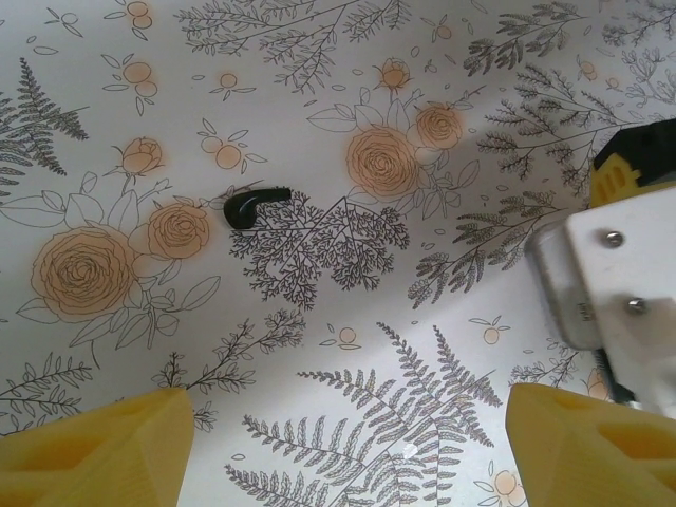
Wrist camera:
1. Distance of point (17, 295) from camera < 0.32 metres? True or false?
true
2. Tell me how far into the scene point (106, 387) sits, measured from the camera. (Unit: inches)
6.5 inches
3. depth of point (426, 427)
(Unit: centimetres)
18.7 centimetres
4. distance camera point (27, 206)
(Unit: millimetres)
175 millimetres
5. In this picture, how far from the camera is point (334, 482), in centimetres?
17.4 centimetres
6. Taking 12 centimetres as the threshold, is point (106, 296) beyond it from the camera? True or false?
true
